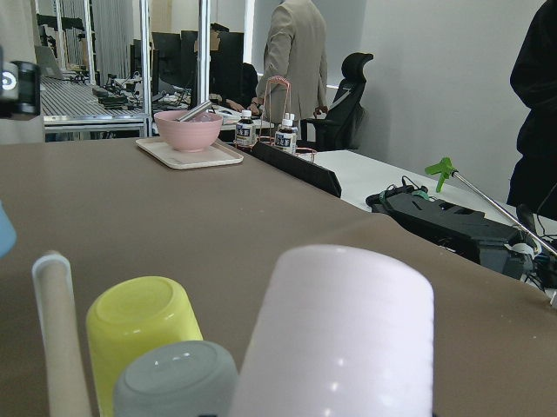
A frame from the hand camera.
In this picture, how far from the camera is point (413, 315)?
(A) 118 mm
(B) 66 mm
A
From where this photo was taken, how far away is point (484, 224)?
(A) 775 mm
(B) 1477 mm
A
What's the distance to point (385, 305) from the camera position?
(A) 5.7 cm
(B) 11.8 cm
B
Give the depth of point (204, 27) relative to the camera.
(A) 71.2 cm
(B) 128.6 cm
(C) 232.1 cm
B
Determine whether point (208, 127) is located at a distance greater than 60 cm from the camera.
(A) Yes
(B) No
A
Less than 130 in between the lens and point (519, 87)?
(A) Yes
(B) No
A
